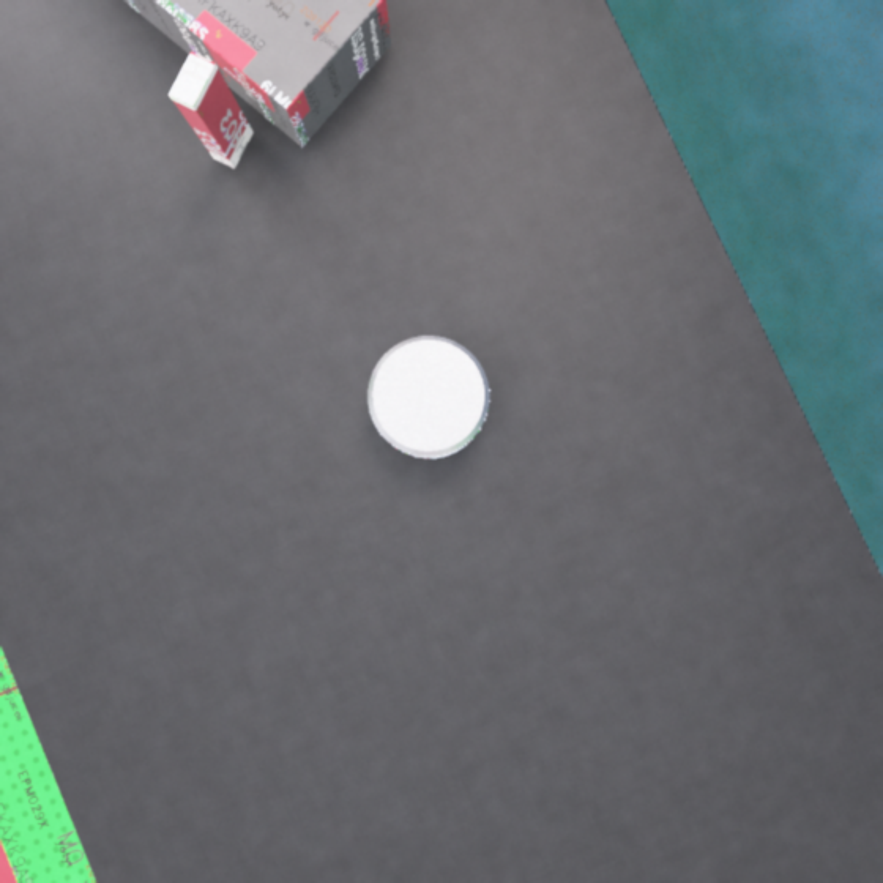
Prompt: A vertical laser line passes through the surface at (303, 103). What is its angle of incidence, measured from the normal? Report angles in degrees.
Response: 89

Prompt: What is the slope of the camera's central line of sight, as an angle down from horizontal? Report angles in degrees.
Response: 87

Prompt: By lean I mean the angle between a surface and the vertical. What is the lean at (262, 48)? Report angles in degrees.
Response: 90

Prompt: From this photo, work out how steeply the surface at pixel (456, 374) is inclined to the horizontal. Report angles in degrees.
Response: 0

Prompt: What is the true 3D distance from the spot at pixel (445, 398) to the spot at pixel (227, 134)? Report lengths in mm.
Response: 244

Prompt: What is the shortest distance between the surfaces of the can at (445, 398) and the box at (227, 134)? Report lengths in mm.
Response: 188

